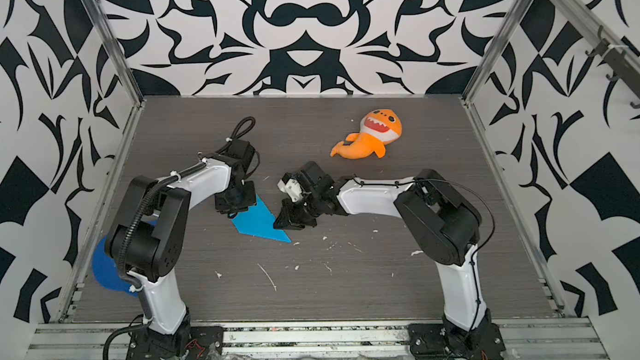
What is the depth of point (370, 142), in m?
1.047
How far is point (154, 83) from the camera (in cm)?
124.0
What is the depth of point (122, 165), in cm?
109.8
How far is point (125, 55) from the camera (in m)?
1.155
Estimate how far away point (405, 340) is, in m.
0.772
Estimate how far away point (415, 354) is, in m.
0.740
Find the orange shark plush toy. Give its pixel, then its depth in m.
(378, 127), 1.048 m
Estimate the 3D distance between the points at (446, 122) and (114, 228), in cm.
108.4
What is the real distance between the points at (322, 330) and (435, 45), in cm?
90.3
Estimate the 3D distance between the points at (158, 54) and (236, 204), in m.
0.605
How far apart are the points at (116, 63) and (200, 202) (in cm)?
73.8
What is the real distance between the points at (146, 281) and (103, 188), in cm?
65.0
